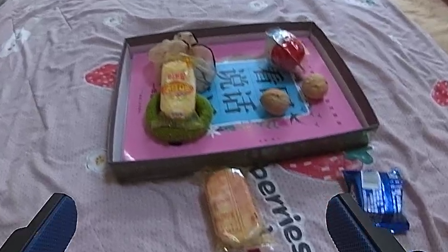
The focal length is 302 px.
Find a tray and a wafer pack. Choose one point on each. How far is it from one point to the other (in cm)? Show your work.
Tray: pixel (349, 94), depth ~ 36.5 cm
Wafer pack: pixel (232, 209), depth ~ 25.5 cm
Offset across the image ~ 19.8 cm
Depth offset = 36.5 - 25.5 = 11.0 cm
Total distance = sqrt(offset across the image**2 + depth offset**2) = sqrt(19.8**2 + 11.0**2) = 22.7 cm
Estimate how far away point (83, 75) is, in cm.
43.5
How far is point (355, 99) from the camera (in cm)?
35.3
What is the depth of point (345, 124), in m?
0.338
